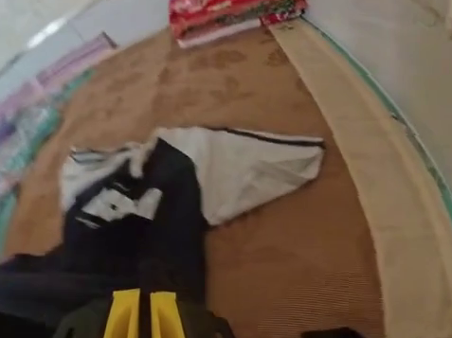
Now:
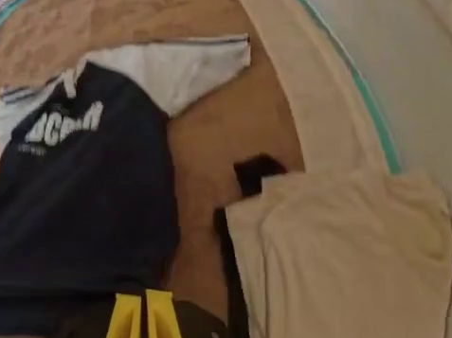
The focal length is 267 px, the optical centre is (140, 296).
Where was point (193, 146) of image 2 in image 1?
[254, 290]
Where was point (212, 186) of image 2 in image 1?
out of view
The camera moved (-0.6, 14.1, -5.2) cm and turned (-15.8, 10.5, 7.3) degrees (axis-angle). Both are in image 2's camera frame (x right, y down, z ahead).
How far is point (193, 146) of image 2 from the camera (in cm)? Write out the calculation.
Match in image 1: (254, 290)
Lens distortion: too large to triangulate
Depth by eye ≈ 44.3 cm
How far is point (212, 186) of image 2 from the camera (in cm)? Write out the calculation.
Match in image 1: out of view, so can't triangulate
Depth by eye ≈ 42.6 cm
